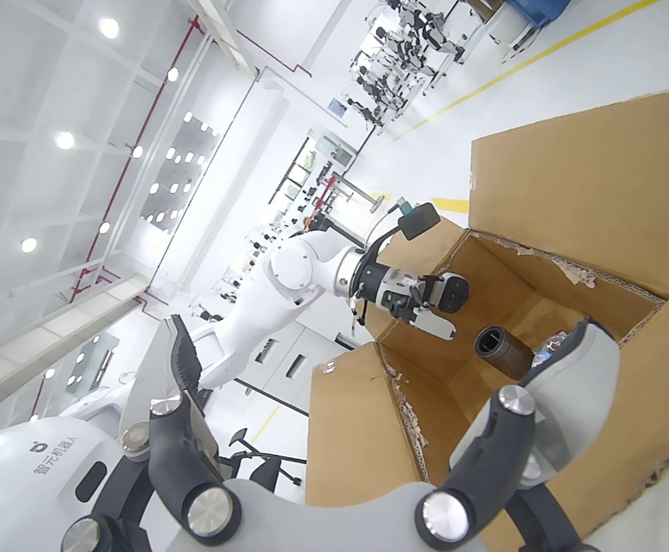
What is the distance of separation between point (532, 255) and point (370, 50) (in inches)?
217.06

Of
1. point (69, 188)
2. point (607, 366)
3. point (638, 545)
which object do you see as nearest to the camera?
point (607, 366)

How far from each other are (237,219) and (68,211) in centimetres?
246.4

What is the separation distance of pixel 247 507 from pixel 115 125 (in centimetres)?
560.6

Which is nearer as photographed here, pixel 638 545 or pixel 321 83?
pixel 638 545

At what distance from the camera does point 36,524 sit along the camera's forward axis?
0.309 m

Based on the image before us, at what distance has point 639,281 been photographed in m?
0.210

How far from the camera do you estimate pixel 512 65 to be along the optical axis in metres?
2.764

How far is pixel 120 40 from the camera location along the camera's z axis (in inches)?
144.52

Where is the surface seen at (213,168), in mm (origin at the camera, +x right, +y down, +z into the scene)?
(-2145, -1834, 5593)

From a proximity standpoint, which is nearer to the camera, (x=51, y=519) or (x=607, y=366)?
(x=607, y=366)

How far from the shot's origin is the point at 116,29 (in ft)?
11.590

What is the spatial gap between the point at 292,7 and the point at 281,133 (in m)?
1.869

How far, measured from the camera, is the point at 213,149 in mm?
5508

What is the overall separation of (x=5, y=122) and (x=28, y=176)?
687 mm

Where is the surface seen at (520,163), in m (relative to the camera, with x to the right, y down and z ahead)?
(0.190, -0.111, 0.320)

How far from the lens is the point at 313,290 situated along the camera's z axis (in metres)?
0.501

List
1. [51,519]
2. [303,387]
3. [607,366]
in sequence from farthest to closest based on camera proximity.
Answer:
[303,387], [51,519], [607,366]

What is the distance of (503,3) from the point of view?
8.616 ft

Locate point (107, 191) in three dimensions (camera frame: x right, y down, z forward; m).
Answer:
(-3.457, -1.240, 4.750)

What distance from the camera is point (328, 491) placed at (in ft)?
0.943

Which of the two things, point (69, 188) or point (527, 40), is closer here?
point (527, 40)

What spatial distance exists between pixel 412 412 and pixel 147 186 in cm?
609.4
